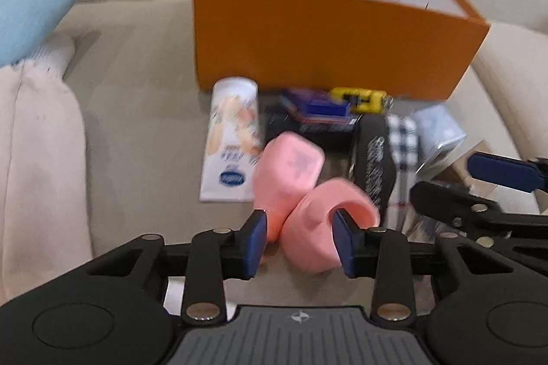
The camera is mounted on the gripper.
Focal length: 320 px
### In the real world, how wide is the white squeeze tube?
48 mm

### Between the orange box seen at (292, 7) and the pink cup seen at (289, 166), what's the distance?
128 mm

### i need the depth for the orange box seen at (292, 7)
244 mm

